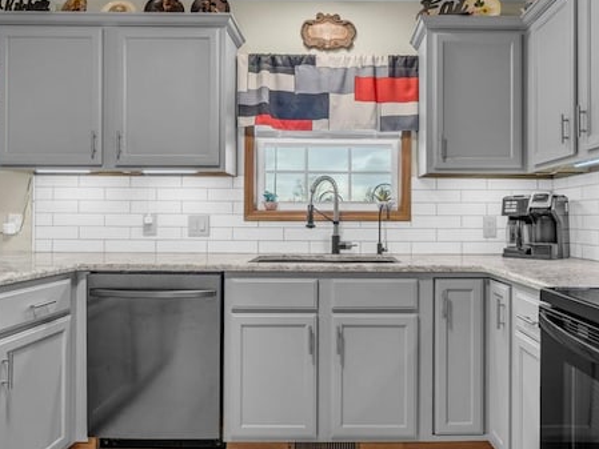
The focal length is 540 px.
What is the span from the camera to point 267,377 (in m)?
2.48

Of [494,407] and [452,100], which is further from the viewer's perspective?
[452,100]

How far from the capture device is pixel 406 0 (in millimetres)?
3141

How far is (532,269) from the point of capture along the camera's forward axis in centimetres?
222

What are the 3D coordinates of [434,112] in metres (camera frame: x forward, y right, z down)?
(2.84, 0.71, -0.59)

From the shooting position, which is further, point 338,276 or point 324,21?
point 324,21

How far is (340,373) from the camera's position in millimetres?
2479

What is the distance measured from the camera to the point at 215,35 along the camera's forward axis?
9.24 feet

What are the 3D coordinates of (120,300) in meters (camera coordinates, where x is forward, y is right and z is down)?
(2.51, -0.82, 0.35)

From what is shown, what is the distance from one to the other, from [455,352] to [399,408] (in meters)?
0.36

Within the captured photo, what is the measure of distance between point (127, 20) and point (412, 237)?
76.7 inches

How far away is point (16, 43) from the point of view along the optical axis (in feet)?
9.37

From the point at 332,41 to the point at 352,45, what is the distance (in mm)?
122

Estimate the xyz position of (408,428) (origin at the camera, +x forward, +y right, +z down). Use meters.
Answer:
(2.47, 0.50, 0.94)

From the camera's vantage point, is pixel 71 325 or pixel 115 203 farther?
pixel 115 203

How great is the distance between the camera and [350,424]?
8.14ft

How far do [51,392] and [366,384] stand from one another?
4.45ft

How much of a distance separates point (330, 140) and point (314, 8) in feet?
2.54

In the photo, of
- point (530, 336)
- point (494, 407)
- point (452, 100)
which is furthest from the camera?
point (452, 100)

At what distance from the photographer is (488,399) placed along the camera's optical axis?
2434mm

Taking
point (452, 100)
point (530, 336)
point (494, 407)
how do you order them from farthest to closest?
point (452, 100) > point (494, 407) > point (530, 336)

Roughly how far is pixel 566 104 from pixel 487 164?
0.56 meters

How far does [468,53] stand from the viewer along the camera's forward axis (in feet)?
9.23
